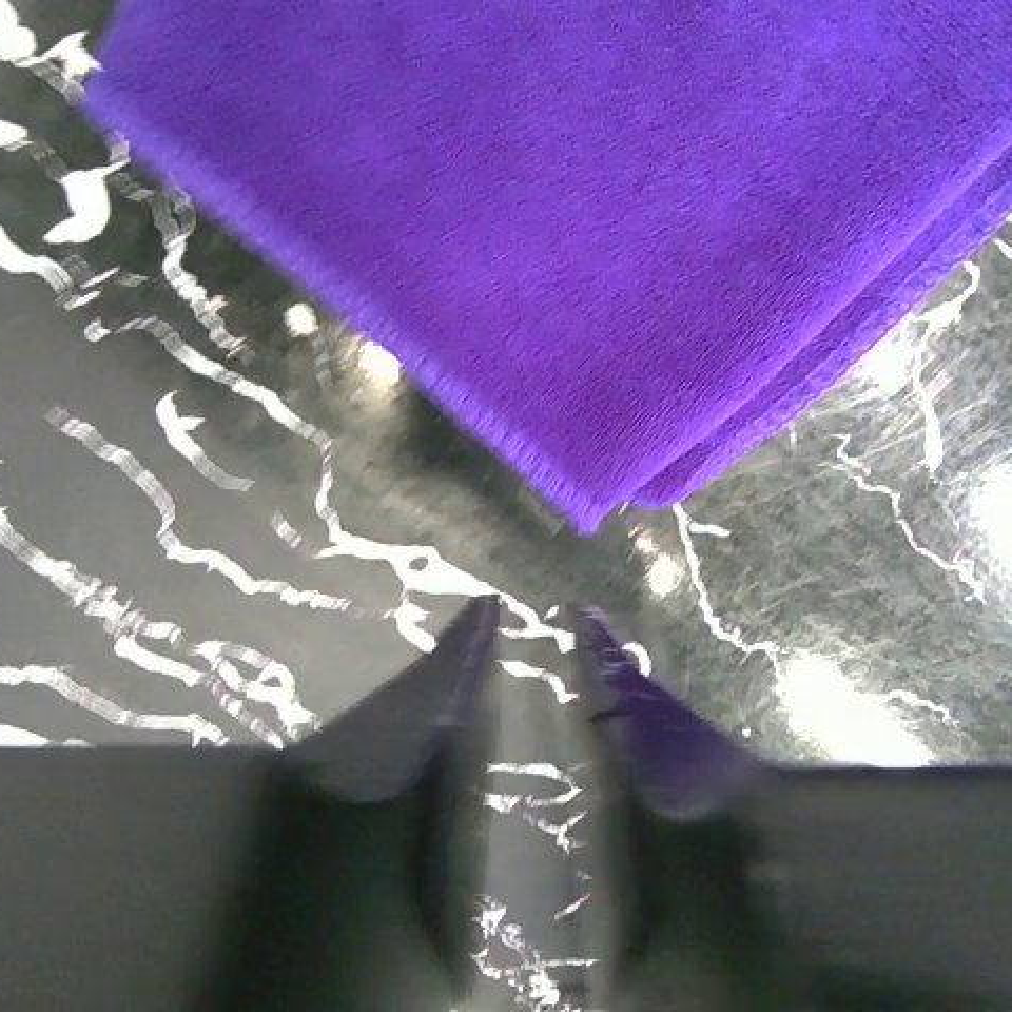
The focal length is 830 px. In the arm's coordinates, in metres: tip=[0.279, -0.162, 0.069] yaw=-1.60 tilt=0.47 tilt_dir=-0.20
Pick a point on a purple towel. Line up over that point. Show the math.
Purple towel: pixel (623, 222)
Where the gripper would land: (517, 498)
Gap right in the picture ≈ 0.019 m
Gap up in the picture ≈ 0.067 m
Picture right, in the arm's axes = (cos(yaw), sin(yaw)) = (cos(-1.60), sin(-1.60)) = (-0.029, -1.000)
Picture up, in the arm's axes = (-sin(yaw), cos(yaw)) = (1.000, -0.029)
Move = gap right × picture right + gap up × picture up = 0.019 × (-0.029, -1.000) + 0.067 × (1.000, -0.029) = (0.066, -0.021) m
Target = tip + move = (0.279, -0.162) + (0.066, -0.021) = (0.345, -0.183) m
Distance to move = √(0.066² + (-0.021)²) = 0.069 m
Lined up before moving (within 0.02 m)? 0.069 ≥ 0.02, so no
